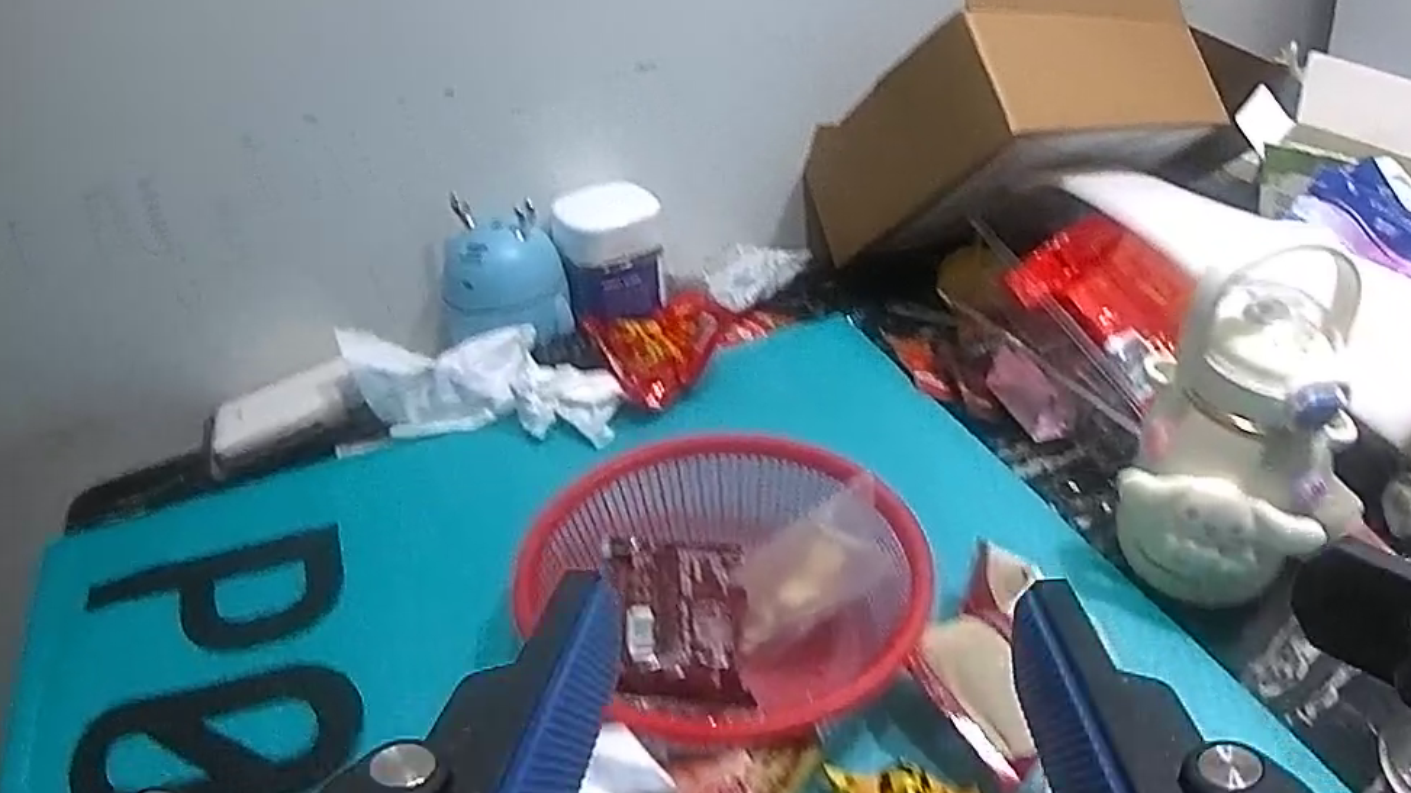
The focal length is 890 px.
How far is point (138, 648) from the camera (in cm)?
36.2
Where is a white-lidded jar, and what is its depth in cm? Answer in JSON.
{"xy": [605, 225], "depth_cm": 56.7}
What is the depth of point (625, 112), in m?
0.599
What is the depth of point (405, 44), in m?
0.497
